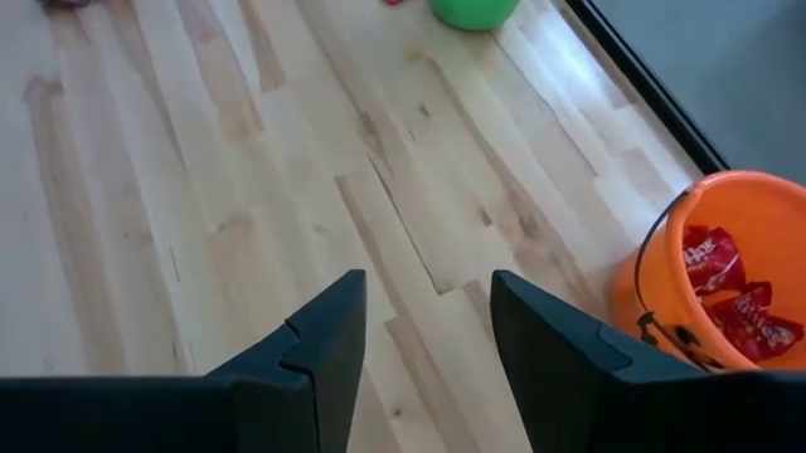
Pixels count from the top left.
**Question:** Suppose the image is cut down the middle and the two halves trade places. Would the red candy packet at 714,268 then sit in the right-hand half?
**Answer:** No

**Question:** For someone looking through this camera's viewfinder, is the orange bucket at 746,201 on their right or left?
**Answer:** Right

